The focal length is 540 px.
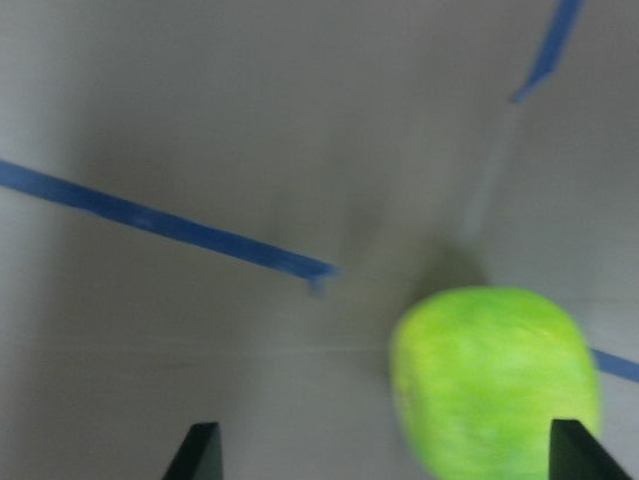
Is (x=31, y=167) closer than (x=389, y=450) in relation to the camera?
Yes

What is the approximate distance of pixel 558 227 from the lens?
9.59 inches

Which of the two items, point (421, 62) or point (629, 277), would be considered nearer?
point (421, 62)

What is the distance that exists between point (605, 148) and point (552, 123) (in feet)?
0.095

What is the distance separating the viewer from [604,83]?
9.00 inches

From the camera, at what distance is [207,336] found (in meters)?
0.240

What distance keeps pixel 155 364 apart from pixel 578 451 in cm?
17.8

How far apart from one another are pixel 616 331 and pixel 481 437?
0.119m

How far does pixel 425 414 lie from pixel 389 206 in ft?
0.286

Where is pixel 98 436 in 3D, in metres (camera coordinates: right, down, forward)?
(-0.100, 0.089, 0.248)

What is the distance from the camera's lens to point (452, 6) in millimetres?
214

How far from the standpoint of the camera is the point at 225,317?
9.40 inches

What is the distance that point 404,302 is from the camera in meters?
0.246

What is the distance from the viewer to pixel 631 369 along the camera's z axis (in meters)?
0.268

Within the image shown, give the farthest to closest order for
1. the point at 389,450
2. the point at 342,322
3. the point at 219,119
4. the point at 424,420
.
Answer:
the point at 389,450 > the point at 342,322 > the point at 219,119 > the point at 424,420

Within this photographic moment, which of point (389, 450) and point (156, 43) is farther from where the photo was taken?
point (389, 450)

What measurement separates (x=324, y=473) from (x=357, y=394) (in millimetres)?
45

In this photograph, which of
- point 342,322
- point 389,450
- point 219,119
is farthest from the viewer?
point 389,450

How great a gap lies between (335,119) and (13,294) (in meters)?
0.151

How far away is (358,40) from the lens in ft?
0.702

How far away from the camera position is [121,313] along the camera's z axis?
23.4 cm

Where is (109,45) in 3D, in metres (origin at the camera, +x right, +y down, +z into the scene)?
(-0.079, -0.073, 0.206)

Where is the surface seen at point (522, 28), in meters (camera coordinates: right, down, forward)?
(0.084, -0.087, 0.219)
